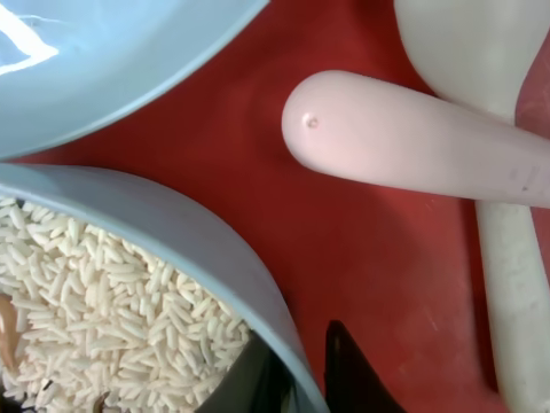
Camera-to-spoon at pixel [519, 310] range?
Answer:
9.9 centimetres
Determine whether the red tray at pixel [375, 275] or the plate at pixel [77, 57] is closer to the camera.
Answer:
The plate
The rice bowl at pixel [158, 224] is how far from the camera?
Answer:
7.0 centimetres
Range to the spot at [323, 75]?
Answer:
7.2 centimetres
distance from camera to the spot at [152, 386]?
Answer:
9.1 centimetres
